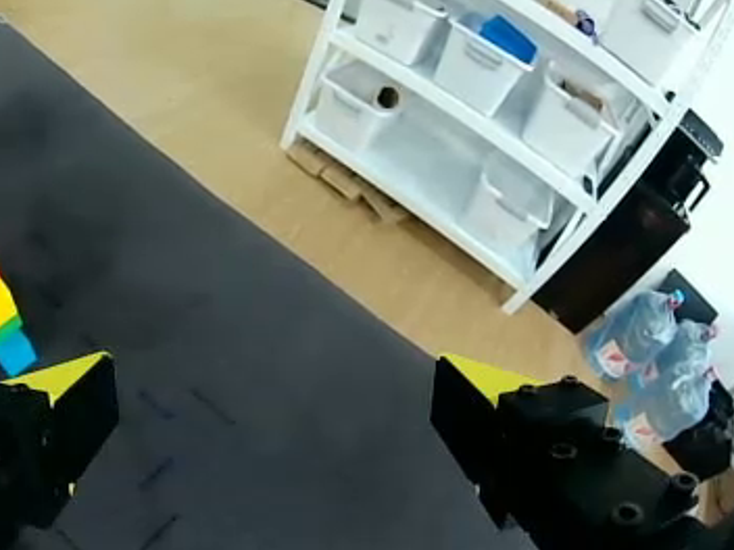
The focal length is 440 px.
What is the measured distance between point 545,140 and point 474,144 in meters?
0.615

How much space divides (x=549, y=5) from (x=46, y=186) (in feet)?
4.452

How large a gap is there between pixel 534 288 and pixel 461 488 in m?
1.319

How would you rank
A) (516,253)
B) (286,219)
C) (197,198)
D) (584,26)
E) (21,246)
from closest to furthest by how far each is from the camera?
1. (21,246)
2. (197,198)
3. (584,26)
4. (286,219)
5. (516,253)

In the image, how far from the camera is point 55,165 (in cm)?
38.7

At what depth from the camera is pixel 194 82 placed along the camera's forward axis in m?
1.787

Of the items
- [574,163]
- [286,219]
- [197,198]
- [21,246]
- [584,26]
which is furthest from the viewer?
[286,219]

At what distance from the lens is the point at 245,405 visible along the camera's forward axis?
34.6cm

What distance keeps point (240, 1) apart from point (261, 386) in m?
3.035

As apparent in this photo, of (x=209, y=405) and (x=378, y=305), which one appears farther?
(x=378, y=305)

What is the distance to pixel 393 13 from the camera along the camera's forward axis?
1.223m

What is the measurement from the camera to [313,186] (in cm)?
167.4

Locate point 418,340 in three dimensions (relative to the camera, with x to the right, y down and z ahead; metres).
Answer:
(0.169, 0.215, 1.428)

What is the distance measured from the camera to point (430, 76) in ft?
4.373

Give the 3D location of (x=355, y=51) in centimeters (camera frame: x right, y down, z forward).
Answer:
(-2.0, -74.5, 134.4)

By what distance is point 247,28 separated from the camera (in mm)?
2301

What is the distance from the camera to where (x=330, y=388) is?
38.9cm

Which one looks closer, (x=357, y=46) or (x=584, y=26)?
(x=584, y=26)

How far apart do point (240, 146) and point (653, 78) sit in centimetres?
150.5

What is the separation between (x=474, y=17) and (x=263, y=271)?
135.0 centimetres

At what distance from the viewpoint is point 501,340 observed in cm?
157.2

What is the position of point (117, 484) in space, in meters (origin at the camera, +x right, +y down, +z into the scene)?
(-0.171, 0.163, 0.261)

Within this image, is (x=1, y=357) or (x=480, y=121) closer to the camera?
(x=1, y=357)
